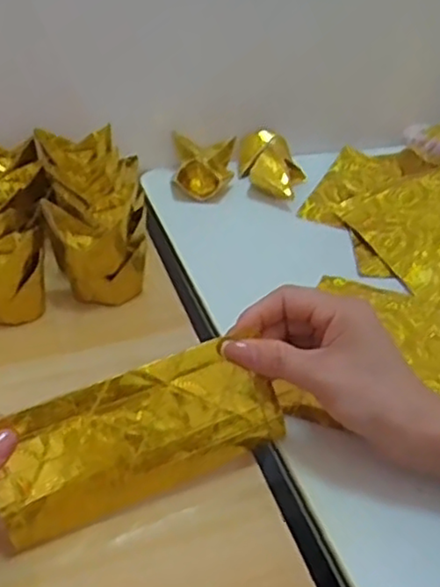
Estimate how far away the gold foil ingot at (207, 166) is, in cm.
58.9
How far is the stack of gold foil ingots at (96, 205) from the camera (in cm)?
50.8
